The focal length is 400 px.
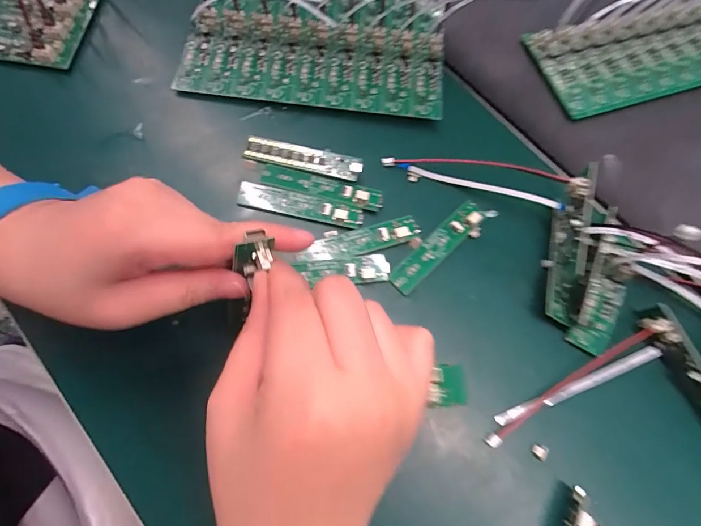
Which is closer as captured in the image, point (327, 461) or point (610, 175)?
point (327, 461)

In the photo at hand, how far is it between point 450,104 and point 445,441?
0.759 feet

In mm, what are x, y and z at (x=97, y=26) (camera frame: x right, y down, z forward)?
(-199, -186, 315)

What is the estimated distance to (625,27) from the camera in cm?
33.4

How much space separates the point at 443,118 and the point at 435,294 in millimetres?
131

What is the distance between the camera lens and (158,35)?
1.055ft

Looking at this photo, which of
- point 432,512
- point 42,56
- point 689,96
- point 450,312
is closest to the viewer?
point 432,512

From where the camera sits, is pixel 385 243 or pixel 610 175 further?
pixel 610 175

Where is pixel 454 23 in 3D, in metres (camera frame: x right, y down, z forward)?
(0.084, -0.193, 0.324)

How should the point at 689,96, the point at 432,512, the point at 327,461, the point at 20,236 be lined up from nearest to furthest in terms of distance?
the point at 327,461, the point at 20,236, the point at 432,512, the point at 689,96

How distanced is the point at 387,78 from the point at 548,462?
0.278m

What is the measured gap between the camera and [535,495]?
0.227 meters

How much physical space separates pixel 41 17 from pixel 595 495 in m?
0.498

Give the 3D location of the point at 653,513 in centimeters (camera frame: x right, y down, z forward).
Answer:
(17.5, 14.4, 23.1)

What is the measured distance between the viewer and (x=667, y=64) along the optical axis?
32.7 cm

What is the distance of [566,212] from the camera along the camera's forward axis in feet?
0.887

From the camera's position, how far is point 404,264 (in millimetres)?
266

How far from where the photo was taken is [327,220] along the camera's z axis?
0.270 m

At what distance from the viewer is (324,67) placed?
0.306 metres

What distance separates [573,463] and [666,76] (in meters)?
0.308

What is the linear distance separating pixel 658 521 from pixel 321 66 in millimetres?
367

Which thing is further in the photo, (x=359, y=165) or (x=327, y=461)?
(x=359, y=165)

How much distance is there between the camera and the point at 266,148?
0.285 metres
